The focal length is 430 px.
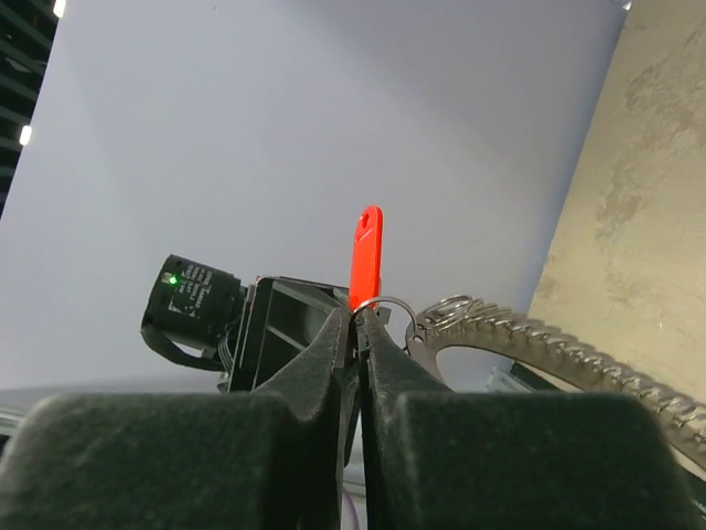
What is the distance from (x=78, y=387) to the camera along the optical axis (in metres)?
0.73

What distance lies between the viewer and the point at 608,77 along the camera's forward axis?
0.79 metres

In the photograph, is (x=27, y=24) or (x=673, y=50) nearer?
(x=673, y=50)

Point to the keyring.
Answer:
(366, 265)

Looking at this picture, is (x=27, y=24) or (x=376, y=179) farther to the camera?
(x=27, y=24)

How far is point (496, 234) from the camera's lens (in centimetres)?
82.9

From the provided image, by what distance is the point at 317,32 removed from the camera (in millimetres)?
733

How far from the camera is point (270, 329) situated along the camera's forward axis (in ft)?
0.71

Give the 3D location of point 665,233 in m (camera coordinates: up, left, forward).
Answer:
(0.050, -0.410, 0.575)

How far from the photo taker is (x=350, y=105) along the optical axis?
0.76 meters

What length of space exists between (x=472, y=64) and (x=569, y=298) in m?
0.45

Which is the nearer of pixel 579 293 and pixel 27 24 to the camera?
pixel 579 293

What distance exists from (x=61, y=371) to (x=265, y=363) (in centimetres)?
69.8

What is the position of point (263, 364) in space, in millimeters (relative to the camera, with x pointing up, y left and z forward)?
(-47, 49, 218)

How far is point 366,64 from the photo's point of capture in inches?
29.67

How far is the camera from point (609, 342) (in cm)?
62.0

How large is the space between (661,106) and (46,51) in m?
2.86

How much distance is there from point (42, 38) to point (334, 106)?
2370mm
